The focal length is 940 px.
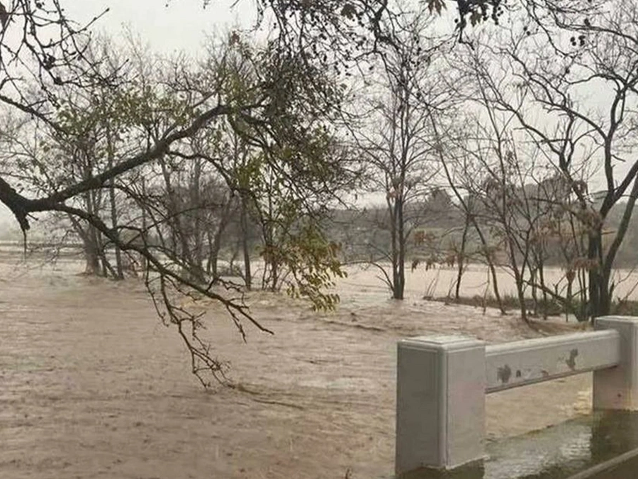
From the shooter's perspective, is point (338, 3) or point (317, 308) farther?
point (317, 308)

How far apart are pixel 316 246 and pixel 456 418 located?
13.3ft

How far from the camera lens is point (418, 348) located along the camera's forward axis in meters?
4.90

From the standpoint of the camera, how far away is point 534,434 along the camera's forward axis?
6.21 meters

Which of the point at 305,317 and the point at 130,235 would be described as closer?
the point at 130,235

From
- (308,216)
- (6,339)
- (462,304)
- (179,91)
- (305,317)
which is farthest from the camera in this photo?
(462,304)

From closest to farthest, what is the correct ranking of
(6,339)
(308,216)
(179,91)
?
1. (308,216)
2. (179,91)
3. (6,339)

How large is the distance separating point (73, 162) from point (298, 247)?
3.19 m

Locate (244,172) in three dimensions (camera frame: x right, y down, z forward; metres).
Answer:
(-0.68, -0.62, 8.63)

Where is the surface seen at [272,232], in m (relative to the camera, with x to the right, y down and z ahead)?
(-0.45, -0.07, 9.09)

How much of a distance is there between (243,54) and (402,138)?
25.5 m

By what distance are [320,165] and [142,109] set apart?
2.32 m

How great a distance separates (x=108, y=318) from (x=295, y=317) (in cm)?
553

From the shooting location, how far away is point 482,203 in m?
32.1

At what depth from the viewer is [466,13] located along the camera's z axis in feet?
21.5

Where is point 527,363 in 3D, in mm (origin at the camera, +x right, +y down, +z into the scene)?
(1267, 756, 5715)

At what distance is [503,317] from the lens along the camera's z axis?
1188 inches

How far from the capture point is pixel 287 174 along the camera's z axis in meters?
8.81

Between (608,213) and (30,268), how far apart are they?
113 feet

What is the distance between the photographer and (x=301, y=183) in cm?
888

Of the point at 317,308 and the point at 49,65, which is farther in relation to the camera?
the point at 317,308

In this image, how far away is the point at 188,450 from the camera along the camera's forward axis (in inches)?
400

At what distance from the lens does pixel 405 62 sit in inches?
331
